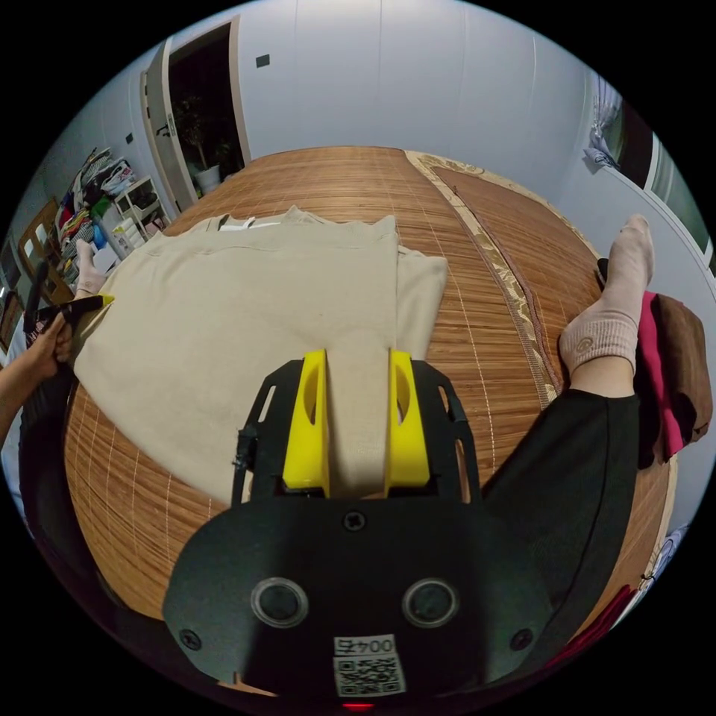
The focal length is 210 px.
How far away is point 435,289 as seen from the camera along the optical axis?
0.241 metres

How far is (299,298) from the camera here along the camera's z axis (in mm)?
230

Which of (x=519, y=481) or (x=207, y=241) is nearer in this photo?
(x=519, y=481)

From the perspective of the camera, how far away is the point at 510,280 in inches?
12.10

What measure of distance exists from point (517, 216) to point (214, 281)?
883mm

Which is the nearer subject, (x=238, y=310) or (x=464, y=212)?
(x=238, y=310)

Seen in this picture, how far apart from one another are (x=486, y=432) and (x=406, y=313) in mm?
157

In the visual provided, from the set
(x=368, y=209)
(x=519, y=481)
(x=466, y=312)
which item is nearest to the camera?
(x=519, y=481)

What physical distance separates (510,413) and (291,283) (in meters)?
0.308

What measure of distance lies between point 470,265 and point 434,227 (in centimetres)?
12.9

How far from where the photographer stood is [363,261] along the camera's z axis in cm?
25.7

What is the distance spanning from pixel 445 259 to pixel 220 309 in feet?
1.028

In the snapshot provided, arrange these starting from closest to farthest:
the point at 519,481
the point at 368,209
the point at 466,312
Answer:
the point at 519,481, the point at 466,312, the point at 368,209

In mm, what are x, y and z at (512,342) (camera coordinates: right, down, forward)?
(212, -29, 245)

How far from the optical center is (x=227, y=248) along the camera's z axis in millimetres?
296

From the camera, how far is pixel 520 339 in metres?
0.249

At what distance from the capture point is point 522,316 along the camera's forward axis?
0.270m

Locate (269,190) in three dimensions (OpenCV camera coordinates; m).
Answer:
(-0.283, -0.537, 0.480)

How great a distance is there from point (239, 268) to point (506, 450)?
0.422 m

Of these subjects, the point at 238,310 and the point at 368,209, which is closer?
the point at 238,310

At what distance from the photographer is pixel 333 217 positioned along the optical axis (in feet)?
1.217

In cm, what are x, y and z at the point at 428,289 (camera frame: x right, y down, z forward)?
(8.3, -9.0, 23.9)

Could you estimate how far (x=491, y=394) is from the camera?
21.2 centimetres
